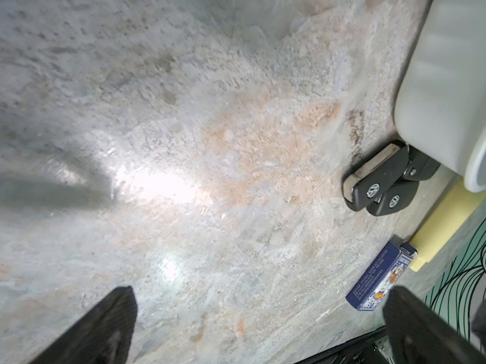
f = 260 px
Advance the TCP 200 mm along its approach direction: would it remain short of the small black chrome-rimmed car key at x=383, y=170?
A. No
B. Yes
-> A
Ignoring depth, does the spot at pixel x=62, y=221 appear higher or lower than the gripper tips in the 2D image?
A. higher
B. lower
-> A
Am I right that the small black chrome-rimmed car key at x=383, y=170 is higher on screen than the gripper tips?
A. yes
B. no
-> A
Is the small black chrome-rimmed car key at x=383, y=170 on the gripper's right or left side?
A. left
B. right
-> B
